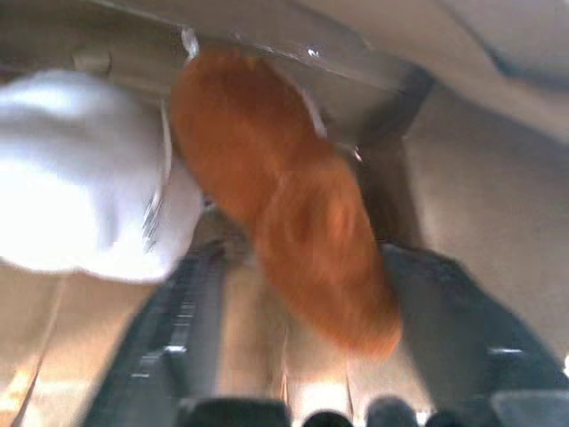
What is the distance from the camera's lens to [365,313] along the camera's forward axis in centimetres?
9.6

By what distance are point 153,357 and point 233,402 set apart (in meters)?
0.016

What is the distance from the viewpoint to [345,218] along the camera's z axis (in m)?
0.096

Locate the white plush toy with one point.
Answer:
(80,179)

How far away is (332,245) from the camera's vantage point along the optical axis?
95 millimetres

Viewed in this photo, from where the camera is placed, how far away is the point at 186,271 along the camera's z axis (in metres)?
0.092

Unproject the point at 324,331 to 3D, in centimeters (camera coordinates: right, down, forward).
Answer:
(1.2, 3.2, 9.9)

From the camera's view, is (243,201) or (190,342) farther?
(243,201)

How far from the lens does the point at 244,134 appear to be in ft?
0.354

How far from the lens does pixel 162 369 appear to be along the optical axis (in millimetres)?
61

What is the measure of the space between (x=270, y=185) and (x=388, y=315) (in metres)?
0.049

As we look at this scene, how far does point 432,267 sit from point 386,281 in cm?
1.6

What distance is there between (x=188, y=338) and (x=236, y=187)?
51 millimetres

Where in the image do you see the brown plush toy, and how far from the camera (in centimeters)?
(284, 213), 9.8 centimeters

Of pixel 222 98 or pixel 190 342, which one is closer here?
pixel 190 342

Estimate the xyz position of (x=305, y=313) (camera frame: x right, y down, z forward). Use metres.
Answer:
(0.007, 0.027, 0.099)

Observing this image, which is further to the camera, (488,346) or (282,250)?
(282,250)

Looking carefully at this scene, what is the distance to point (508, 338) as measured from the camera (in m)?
0.066

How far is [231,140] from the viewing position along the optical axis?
10.8 centimetres
